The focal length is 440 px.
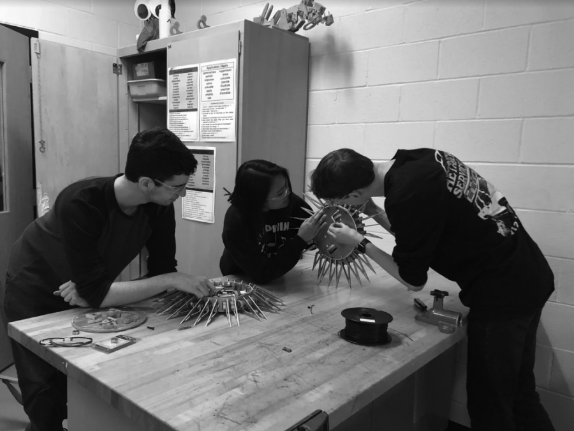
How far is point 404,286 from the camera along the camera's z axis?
1837 millimetres

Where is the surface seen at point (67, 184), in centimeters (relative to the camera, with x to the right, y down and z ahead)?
(-145, -21, 293)

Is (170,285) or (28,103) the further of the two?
(28,103)

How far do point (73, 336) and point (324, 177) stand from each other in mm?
918

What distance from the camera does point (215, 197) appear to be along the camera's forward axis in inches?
102

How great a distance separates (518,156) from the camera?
2018 mm

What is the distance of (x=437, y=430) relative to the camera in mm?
2137

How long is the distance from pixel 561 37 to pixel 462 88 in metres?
0.43

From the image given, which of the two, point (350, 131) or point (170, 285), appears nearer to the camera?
point (170, 285)

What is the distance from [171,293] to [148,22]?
2.18 m

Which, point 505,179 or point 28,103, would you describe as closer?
point 505,179

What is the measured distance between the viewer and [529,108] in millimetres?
1973

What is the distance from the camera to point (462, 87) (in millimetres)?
2150

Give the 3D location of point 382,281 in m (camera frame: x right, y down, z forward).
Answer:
(0.41, 0.28, 1.91)

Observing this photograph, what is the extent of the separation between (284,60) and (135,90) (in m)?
1.17

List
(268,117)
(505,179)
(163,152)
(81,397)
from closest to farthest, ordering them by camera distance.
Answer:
(81,397) → (163,152) → (505,179) → (268,117)

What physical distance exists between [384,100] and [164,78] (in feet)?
5.17

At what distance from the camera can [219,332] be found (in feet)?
4.26

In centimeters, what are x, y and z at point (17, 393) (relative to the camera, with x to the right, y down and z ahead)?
(-122, 80, 202)

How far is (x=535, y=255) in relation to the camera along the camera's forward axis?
4.85ft

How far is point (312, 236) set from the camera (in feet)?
5.81

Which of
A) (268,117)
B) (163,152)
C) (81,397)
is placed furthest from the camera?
(268,117)

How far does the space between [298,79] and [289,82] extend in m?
0.08
